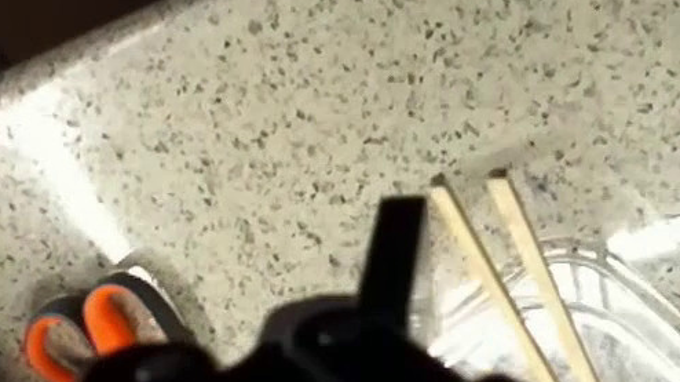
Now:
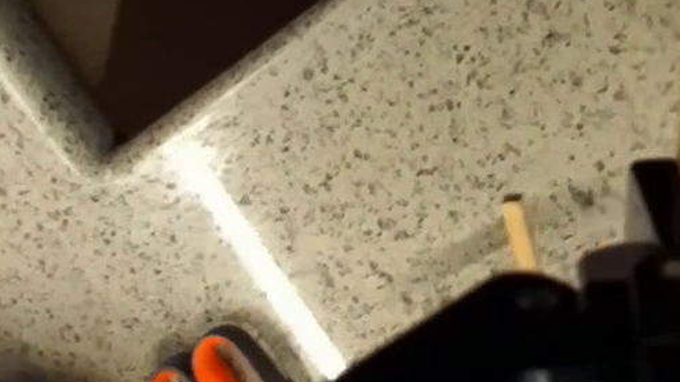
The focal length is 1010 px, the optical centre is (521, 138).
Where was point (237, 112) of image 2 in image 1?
[164, 56]
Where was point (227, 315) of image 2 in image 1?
[124, 261]
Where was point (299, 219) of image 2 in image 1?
[223, 173]
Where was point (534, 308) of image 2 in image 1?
on the gripper
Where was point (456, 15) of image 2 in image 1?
out of view
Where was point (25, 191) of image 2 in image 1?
out of view
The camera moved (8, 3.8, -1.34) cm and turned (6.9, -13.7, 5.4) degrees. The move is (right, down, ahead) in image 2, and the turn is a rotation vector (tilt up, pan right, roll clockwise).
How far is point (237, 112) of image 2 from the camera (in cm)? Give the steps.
Match in image 1: (164, 56)
Lens distortion: small
Corrected for the turn = (164, 56) rotated by (-6.9, 13.7, -5.4) degrees = (419, 200)
Disparity in x = 419 − 237 = 182 px
Pixels from centre = 419 − 521 = -102 px
Depth = (focal length × move right − pixels from centre × move ahead) ÷ disparity = (1010 × 8 − (-102) × (-1.34)) ÷ 182 = (8080 − 136.68) ÷ 182 = 7943.32 ÷ 182 = 43.6 cm
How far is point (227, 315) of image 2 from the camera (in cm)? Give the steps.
Match in image 1: (124, 261)
Lens distortion: small
Corrected for the turn = (124, 261) rotated by (-6.9, 13.7, -5.4) degrees = (396, 401)
Disparity in x = 396 − 227 = 169 px
Pixels from centre = 396 − 521 = -125 px
Depth = (focal length × move right − pixels from centre × move ahead) ÷ disparity = (1010 × 8 − (-125) × (-1.34)) ÷ 169 = (8080 − 167.5) ÷ 169 = 7912.5 ÷ 169 = 46.8 cm
